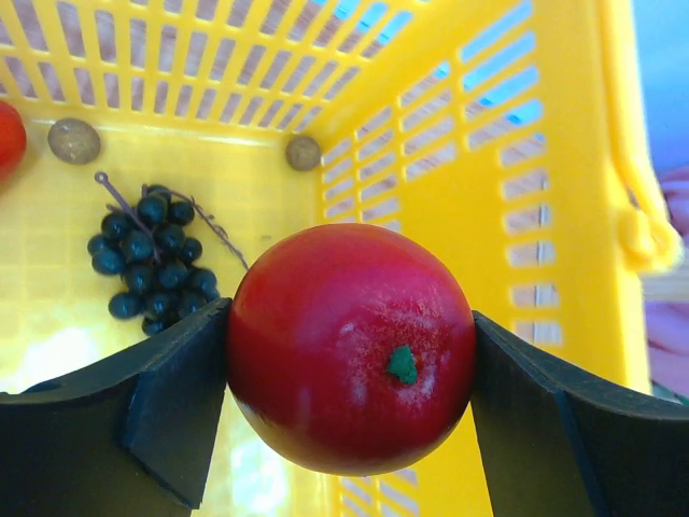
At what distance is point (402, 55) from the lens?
23.8 centimetres

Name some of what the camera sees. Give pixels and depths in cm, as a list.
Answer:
- red round fruit (351, 347): 10.1 cm

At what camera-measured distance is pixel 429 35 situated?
0.22m

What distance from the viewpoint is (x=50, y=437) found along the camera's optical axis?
0.189ft

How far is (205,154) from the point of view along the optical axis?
30.8 centimetres

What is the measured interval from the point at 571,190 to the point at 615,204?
0.060 feet

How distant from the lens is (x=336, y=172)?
323mm

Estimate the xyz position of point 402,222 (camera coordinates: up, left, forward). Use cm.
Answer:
(2.5, -3.1, 25.9)

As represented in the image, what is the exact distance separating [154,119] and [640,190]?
0.925 feet

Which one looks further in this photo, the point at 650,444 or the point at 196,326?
the point at 196,326

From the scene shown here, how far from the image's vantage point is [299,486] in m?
0.32

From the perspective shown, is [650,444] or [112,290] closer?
[650,444]

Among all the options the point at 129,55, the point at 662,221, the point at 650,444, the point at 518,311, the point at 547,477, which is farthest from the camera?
the point at 129,55

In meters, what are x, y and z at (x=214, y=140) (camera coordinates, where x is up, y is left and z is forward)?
(0.091, 0.101, 0.312)

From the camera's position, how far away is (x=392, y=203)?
10.50 inches

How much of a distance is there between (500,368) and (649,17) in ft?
1.25

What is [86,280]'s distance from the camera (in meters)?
0.27

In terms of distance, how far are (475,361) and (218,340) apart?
0.08 m
